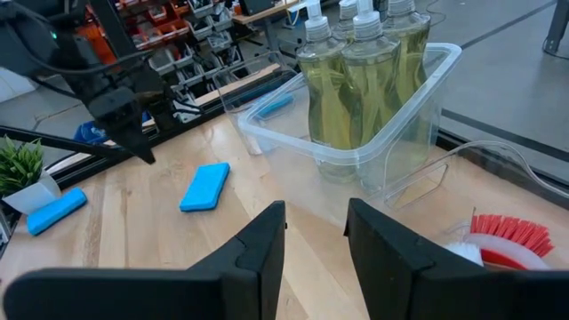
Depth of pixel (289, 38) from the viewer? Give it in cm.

384.1 centimetres

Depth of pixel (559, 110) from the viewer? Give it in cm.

164.0 centimetres

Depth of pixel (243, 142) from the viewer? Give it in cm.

61.2 centimetres

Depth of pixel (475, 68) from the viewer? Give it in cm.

227.5 centimetres

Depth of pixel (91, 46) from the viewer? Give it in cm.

40.3 centimetres

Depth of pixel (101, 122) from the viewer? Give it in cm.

37.5 centimetres

